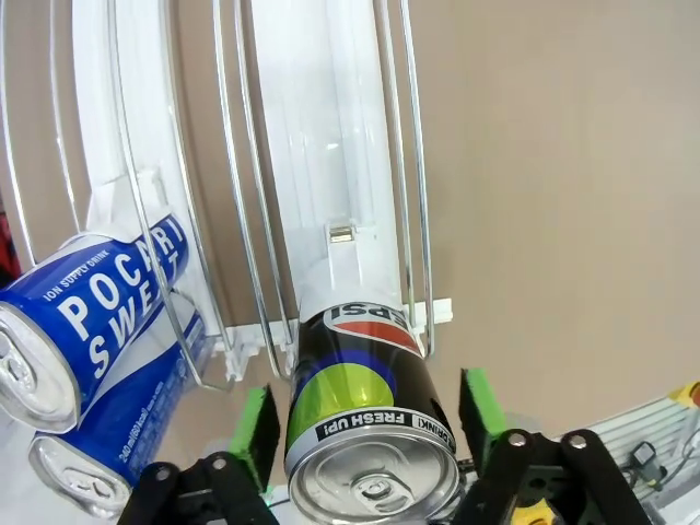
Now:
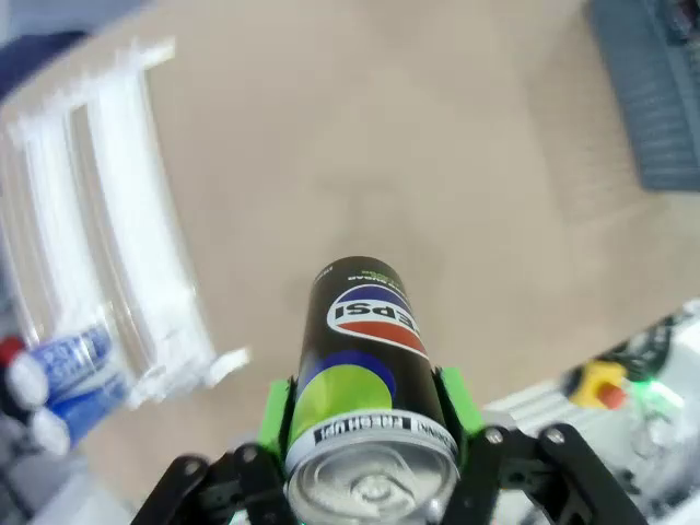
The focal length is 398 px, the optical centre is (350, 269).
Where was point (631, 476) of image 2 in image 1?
[666, 471]
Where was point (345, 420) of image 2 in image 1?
moved
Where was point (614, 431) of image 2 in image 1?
[674, 426]
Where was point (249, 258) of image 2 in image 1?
[526, 153]
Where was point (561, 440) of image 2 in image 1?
on the gripper
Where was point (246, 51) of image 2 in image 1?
out of view
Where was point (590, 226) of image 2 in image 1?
out of view
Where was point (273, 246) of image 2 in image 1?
[564, 147]
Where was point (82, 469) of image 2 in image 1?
hidden
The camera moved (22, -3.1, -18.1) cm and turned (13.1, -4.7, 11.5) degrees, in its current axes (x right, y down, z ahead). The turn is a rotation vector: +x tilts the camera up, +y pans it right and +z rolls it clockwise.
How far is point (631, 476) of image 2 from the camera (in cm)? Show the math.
In image 1: (666, 471)
Lens distortion: too large to triangulate
Depth by eye ≈ 59.9 cm
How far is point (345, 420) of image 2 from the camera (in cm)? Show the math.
In image 1: it moved, so can't triangulate
Depth by eye ≈ 10.1 cm
